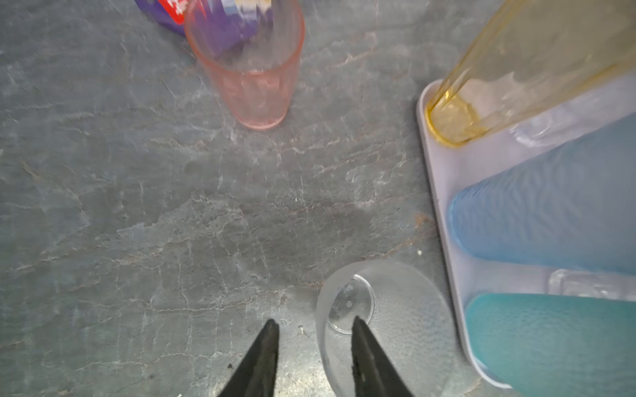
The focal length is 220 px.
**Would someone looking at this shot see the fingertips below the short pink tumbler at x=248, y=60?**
Yes

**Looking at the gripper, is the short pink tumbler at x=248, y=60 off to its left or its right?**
Left

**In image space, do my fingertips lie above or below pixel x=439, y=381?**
Above

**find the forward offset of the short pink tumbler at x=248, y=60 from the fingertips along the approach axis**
197 millimeters

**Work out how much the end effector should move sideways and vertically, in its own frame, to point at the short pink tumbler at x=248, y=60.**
Left 64 millimeters, up 106 millimeters

